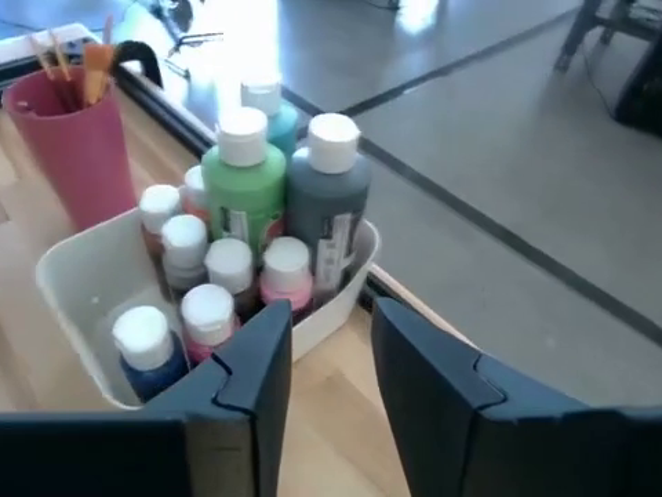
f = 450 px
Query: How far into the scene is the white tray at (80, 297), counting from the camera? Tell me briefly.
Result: 0.31 m or so.
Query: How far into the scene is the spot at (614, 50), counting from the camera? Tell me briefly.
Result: 2.77 m or so.
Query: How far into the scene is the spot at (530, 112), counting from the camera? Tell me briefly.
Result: 2.26 m or so.
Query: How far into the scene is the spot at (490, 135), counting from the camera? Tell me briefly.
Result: 2.10 m or so.
